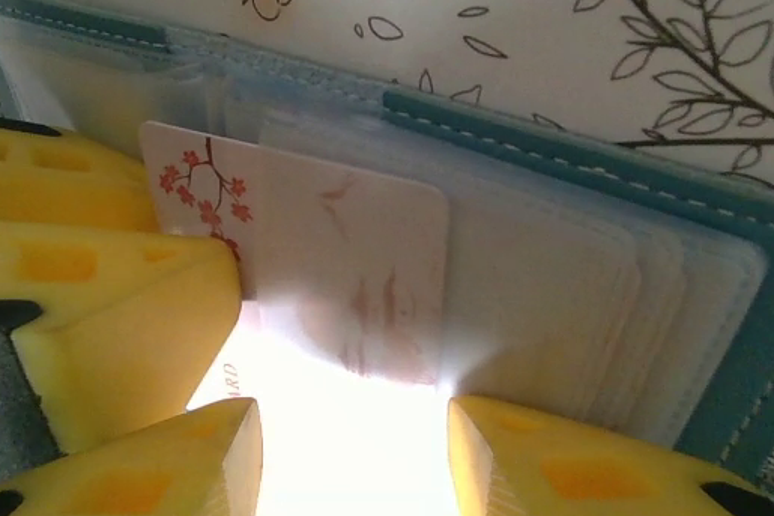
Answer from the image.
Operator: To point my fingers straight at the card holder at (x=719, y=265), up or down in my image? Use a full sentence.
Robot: For pointing at the card holder at (x=719, y=265), the required shift in the wrist image is up.
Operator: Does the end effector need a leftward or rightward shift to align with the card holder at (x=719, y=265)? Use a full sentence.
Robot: Aligning the TCP with the card holder at (x=719, y=265) requires a shift to the right.
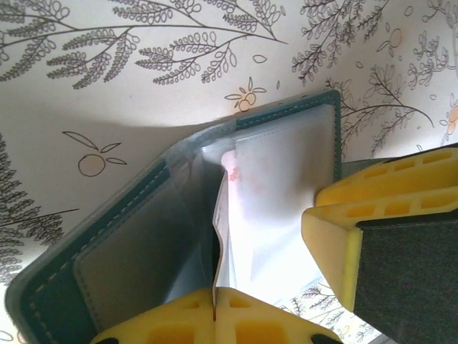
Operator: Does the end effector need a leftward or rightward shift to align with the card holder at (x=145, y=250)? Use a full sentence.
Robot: Aligning the TCP with the card holder at (x=145, y=250) requires a shift to the left.
